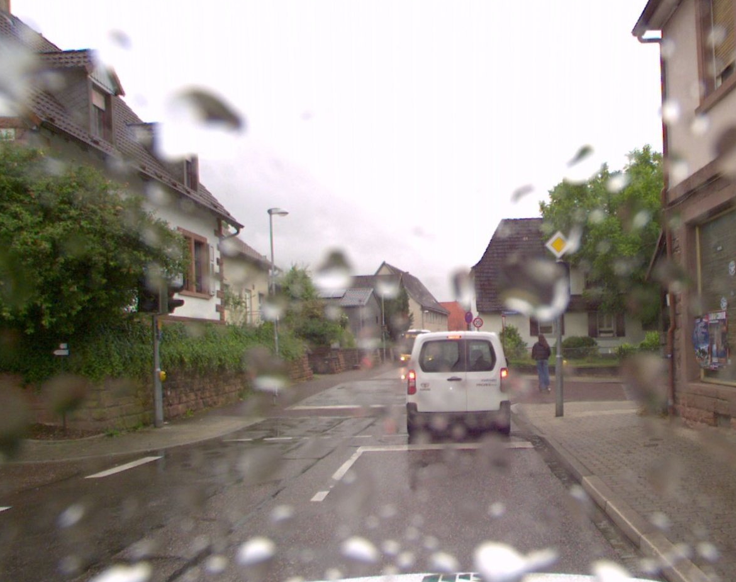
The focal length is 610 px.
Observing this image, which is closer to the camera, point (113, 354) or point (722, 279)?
point (722, 279)

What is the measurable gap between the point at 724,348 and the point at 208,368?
507 inches

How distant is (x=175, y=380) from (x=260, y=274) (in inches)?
938

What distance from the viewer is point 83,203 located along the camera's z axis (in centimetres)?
1176

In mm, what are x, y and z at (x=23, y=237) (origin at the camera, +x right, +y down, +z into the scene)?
(-5281, -774, 10714)

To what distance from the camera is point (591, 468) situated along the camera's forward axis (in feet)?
21.0

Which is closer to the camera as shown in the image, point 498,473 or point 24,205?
point 498,473

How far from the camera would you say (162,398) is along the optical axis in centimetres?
1346

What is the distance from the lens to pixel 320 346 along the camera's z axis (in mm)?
39272

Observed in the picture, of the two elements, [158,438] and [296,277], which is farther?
[296,277]

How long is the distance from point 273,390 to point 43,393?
952 cm

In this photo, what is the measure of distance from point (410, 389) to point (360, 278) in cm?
6084

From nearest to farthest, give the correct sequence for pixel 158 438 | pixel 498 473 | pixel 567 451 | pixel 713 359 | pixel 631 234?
pixel 567 451 < pixel 713 359 < pixel 498 473 < pixel 158 438 < pixel 631 234

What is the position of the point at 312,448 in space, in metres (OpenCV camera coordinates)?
(-0.79, 2.40, 9.44)

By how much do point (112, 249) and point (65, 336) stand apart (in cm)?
211

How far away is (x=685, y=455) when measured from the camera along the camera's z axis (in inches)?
260

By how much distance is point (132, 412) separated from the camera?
507 inches

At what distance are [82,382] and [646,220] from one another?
2410cm

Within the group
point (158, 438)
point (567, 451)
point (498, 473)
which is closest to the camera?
point (567, 451)

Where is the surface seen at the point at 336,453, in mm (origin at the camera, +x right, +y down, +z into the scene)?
(-392, 2351, 8896)

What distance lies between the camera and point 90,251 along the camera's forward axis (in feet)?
35.5

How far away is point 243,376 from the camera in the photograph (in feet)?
63.0

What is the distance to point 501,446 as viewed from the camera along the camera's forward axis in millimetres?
9496
